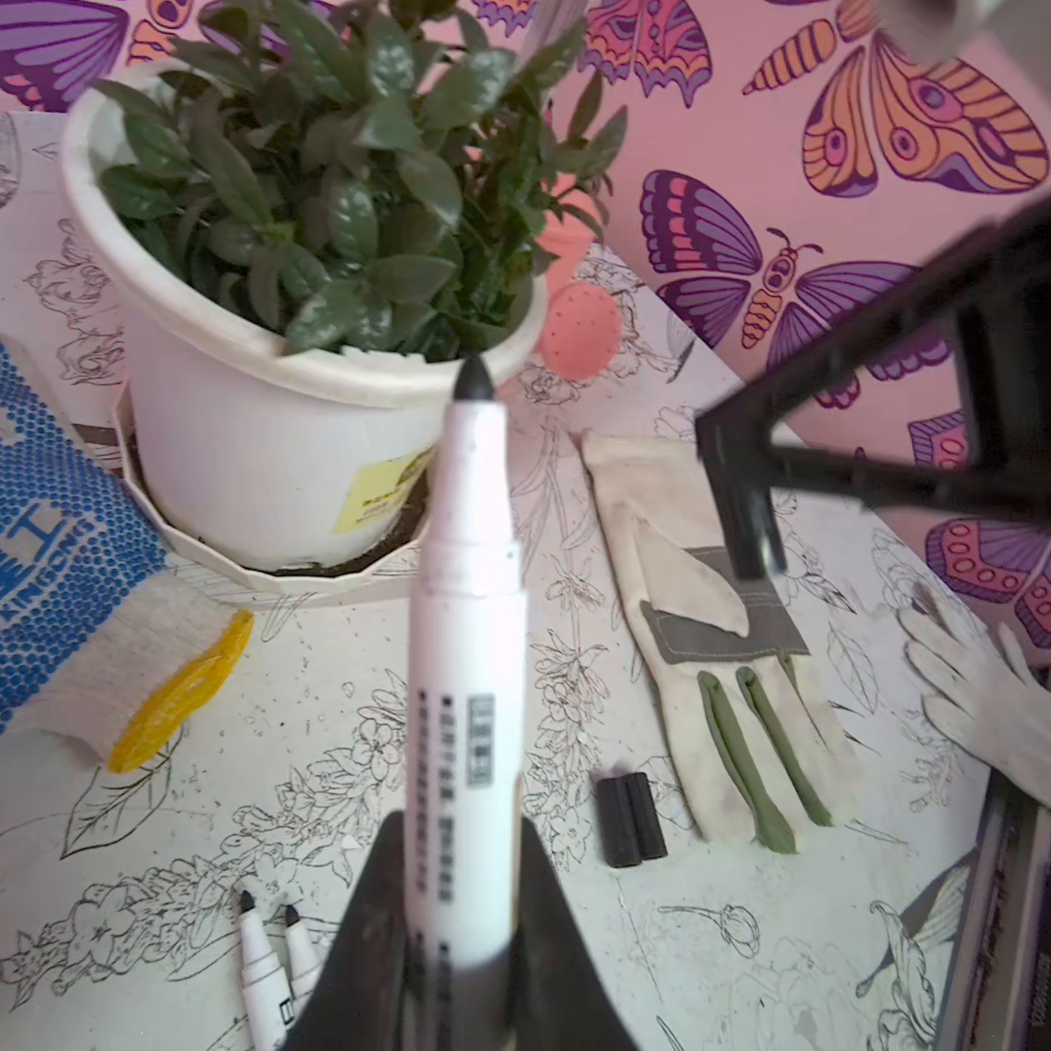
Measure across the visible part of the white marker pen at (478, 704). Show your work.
Actual size ~ 1.3 cm
Edges: (408, 703), (524, 706)
Size in pixels = sqrt((524 - 408)**2 + (706 - 703)**2) = 116 px
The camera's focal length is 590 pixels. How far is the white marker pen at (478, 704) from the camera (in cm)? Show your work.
Distance = focal length * actual size / size in pixels = 590 * 1.3 / 116 = 6.6 cm
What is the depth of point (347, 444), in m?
0.202
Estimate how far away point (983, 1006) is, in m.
0.303
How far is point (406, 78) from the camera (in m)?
0.150
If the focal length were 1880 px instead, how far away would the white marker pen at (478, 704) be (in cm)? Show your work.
Distance = focal length * actual size / size in pixels = 1880 * 1.3 / 116 = 21.1 cm
